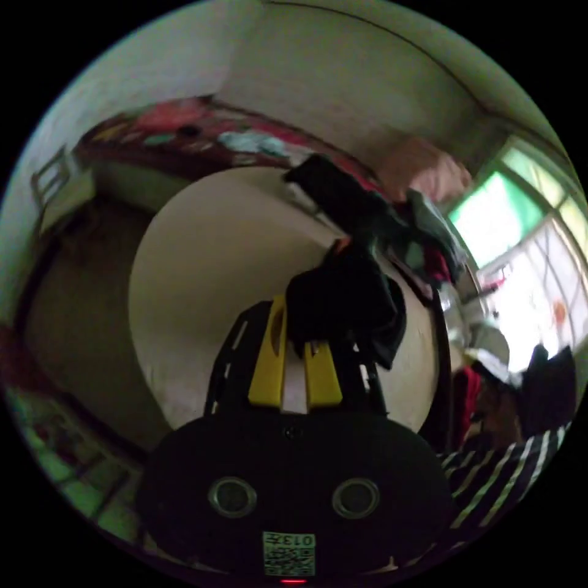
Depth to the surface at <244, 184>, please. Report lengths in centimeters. approximately 40.7 cm
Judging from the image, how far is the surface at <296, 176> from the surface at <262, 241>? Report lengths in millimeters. approximately 237 mm
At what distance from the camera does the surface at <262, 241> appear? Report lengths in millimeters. approximately 341 mm
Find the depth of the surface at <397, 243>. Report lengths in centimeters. approximately 52.0 cm
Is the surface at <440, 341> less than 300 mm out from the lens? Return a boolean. false
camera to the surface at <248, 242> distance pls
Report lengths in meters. approximately 0.324 m
